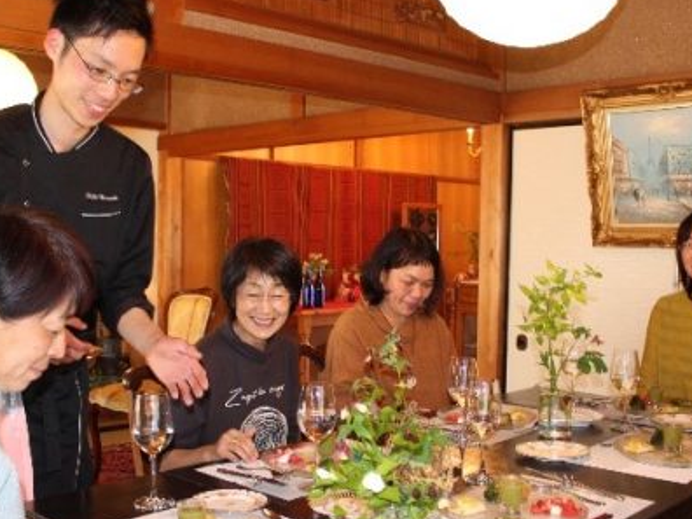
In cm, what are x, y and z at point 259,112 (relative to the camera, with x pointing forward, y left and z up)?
(598, 60, 102)

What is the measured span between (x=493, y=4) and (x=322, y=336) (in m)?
4.83

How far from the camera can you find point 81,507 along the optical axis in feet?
5.52

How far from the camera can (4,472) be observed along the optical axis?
1135 millimetres

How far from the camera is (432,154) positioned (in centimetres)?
841

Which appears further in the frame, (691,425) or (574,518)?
(691,425)

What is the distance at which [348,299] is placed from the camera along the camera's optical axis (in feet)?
23.4

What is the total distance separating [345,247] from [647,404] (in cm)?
480

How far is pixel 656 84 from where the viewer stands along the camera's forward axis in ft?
11.4

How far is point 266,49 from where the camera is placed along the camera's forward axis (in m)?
3.01

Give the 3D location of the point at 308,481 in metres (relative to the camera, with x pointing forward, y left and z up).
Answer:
(1.86, 0.08, -0.49)

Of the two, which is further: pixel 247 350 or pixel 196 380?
pixel 247 350

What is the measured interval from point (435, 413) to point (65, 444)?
3.64 feet

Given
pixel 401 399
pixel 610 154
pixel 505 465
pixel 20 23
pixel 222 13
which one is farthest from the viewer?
pixel 610 154

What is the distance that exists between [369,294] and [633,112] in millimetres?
1462

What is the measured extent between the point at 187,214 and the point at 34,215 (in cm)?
563

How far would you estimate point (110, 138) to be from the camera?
7.04 ft

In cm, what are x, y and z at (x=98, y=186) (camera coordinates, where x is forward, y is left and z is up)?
(209, 60, 18)

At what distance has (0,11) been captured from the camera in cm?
237

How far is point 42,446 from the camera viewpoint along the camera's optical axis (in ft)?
6.38

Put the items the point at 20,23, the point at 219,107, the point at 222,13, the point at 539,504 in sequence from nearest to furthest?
the point at 539,504, the point at 20,23, the point at 222,13, the point at 219,107

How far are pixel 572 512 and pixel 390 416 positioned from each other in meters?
0.53

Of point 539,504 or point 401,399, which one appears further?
point 539,504
